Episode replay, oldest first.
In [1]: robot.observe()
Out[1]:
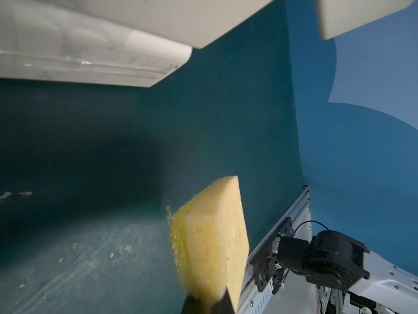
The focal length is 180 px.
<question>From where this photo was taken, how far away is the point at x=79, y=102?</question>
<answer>14.0 cm</answer>
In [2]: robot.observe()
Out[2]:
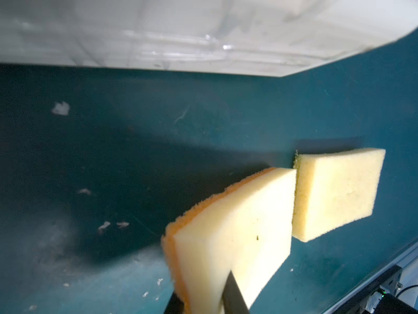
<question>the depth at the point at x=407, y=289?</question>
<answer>38.8 cm</answer>
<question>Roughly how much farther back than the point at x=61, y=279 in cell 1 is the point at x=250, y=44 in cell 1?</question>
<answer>22.3 cm</answer>
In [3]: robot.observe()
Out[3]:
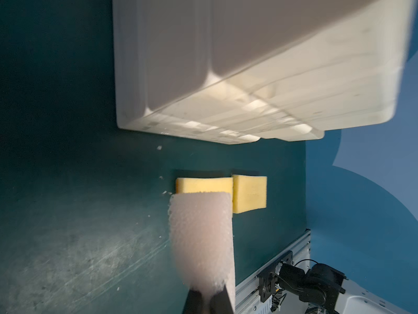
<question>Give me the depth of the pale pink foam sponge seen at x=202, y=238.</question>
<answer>7.9 cm</answer>
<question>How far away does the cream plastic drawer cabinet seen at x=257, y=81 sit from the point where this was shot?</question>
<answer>9.6 cm</answer>
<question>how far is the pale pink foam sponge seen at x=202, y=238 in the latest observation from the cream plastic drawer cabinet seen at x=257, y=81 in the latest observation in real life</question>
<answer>7.9 cm</answer>
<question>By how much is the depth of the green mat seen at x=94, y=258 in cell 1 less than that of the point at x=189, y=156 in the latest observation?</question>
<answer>13.3 cm</answer>
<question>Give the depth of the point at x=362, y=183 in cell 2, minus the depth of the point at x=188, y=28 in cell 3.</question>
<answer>7.0 cm</answer>
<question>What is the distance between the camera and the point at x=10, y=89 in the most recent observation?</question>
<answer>14.4 cm</answer>
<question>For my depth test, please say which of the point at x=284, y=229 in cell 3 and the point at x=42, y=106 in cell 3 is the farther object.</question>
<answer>The point at x=284, y=229 in cell 3</answer>
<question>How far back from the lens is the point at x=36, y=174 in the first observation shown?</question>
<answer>11.8 cm</answer>
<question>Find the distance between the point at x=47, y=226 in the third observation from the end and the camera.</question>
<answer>11.9 cm</answer>
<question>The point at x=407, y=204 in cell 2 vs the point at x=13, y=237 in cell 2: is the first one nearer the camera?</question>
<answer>No</answer>
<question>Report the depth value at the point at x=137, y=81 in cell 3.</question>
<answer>15.9 cm</answer>
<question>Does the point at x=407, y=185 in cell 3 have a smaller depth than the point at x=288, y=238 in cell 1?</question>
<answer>No</answer>
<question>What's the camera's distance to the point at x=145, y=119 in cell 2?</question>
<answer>9.8 cm</answer>
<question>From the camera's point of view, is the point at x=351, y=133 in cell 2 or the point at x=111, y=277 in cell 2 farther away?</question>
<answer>The point at x=351, y=133 in cell 2</answer>
